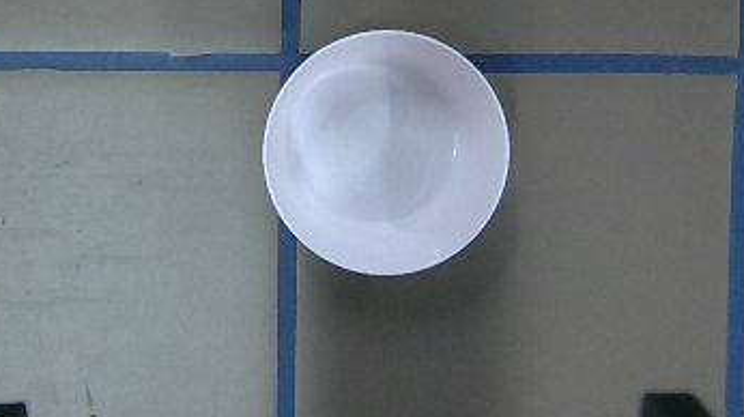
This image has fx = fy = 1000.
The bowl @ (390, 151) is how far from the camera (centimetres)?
53 cm

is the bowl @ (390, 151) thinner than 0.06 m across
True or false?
false

